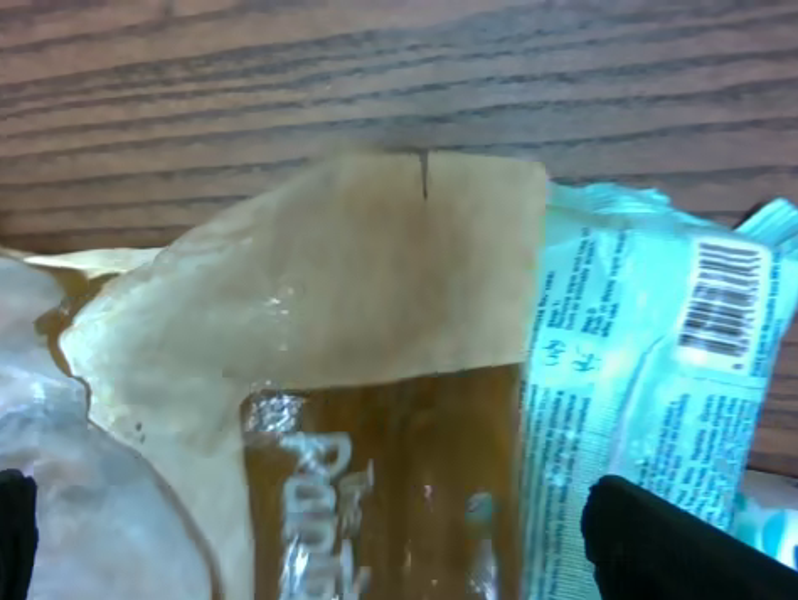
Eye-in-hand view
Which side edge, left or right, would the teal packet at x=672, y=289 leave the frame through if it took the shortest horizontal path out? Right
Sliding the teal packet at x=672, y=289 straight sideways out of the frame, which way is the longer trip, right or left? Left
